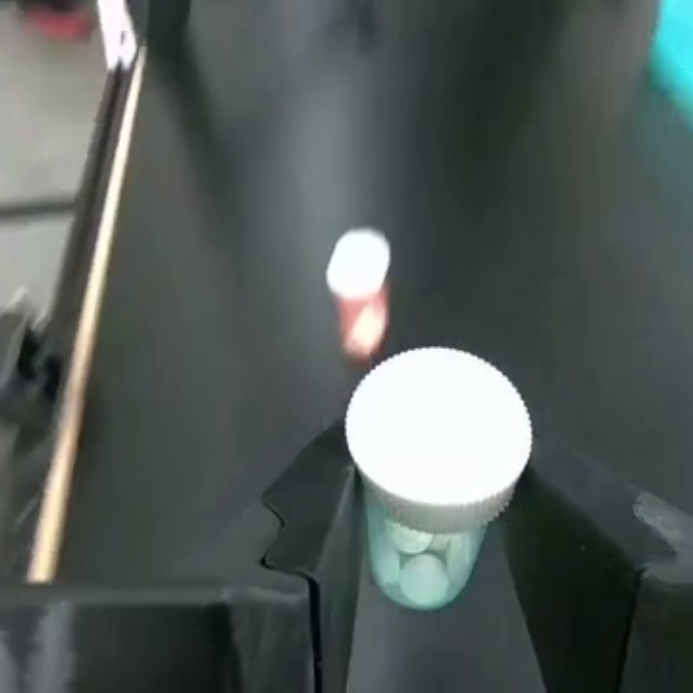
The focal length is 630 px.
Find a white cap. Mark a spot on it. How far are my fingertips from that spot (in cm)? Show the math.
Where the fingertips would meet: at (443, 449), depth ≈ 10.9 cm
White cap: at (437, 420), depth ≈ 9.0 cm
Forward = object depth - fingertip depth = 9.0 - 10.9 = -1.9 cm
Right of the fingertips ≈ -0.3 cm
Down from the fingertips ≈ -0.7 cm
Distance = sqrt(forward^2 + right^2 + down^2) = sqrt((-1.9)^2 + (-0.3)^2 + (-0.7)^2) = 2.0 cm
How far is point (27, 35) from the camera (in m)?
2.08
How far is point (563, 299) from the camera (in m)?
0.36
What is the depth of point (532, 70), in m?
0.48
